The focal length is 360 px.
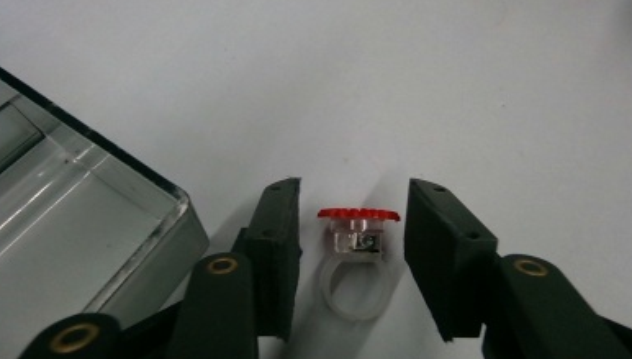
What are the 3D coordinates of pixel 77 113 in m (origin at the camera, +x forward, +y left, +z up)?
(0.121, 0.081, 0.022)

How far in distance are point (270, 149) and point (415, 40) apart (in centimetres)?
8.2

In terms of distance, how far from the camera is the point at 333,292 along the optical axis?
106mm

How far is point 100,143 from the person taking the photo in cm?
6.9

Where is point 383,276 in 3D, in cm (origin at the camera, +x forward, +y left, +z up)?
(11.0, -2.1, -3.0)

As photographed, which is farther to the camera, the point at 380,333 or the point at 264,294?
the point at 380,333

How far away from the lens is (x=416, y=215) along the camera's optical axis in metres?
0.086

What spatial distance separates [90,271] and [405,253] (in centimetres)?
9.0

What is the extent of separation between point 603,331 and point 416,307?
63 mm

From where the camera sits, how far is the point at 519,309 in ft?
0.173

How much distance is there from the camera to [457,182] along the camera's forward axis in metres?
0.126

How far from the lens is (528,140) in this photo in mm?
137

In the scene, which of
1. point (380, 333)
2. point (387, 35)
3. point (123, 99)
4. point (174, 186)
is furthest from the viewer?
point (387, 35)

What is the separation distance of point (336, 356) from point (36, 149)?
106mm

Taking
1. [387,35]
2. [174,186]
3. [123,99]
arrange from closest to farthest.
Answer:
1. [174,186]
2. [123,99]
3. [387,35]

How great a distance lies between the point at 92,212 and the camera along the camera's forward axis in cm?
10.6

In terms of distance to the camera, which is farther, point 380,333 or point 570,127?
point 570,127

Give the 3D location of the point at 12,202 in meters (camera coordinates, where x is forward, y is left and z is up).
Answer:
(0.103, 0.088, -0.007)

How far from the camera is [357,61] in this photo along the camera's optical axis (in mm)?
144

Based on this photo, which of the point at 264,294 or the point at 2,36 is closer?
the point at 264,294

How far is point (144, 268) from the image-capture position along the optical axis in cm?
6.5

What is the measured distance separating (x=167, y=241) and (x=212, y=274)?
0.012m

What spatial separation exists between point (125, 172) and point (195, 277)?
0.100 feet
